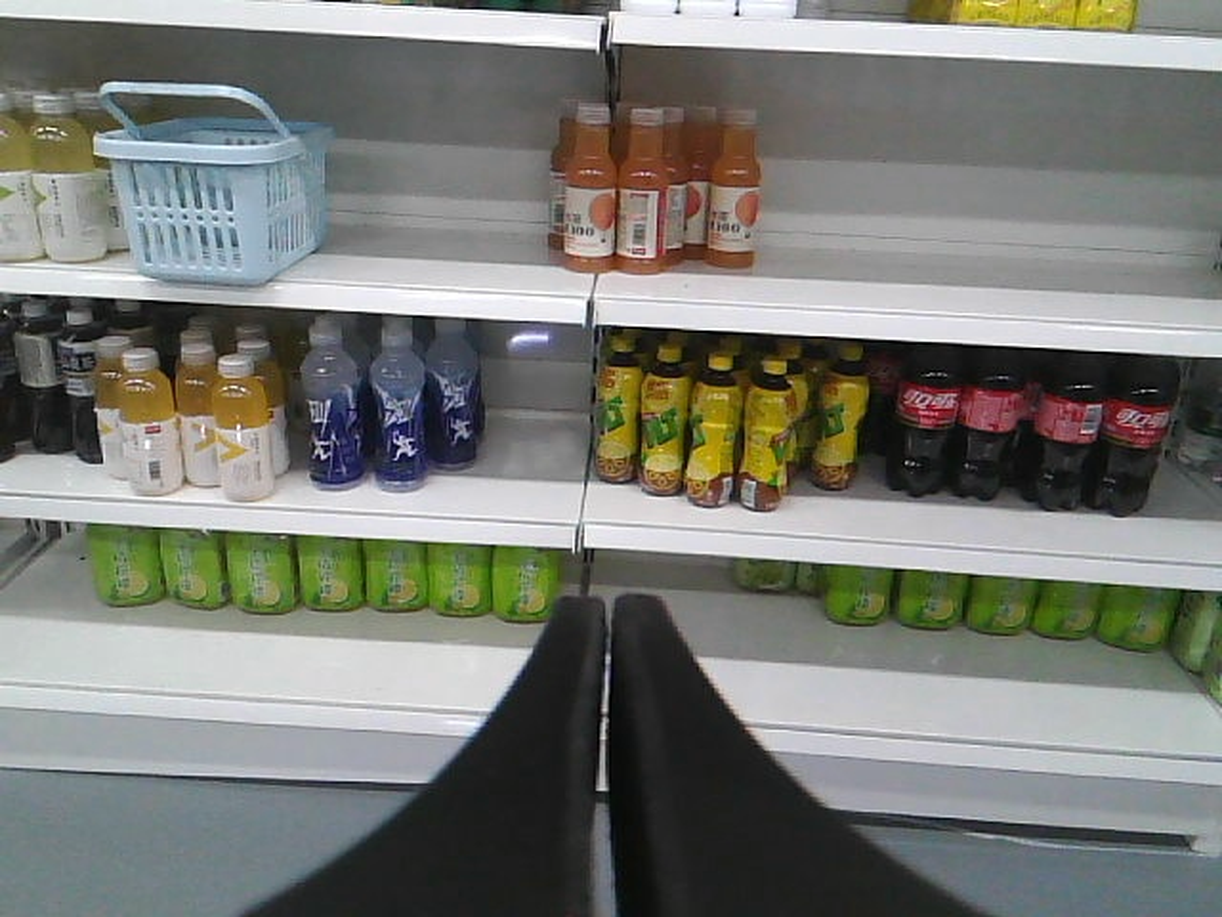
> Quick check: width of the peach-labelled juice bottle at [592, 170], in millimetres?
I'd say 61 millimetres.
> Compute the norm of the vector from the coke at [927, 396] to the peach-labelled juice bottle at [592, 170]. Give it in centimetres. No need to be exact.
Just about 53 centimetres.
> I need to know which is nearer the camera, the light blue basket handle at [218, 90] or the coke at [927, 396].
the light blue basket handle
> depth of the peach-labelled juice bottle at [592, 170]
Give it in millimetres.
1149 millimetres or so.
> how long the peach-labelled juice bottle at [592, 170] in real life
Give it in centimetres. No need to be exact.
Approximately 20 centimetres.
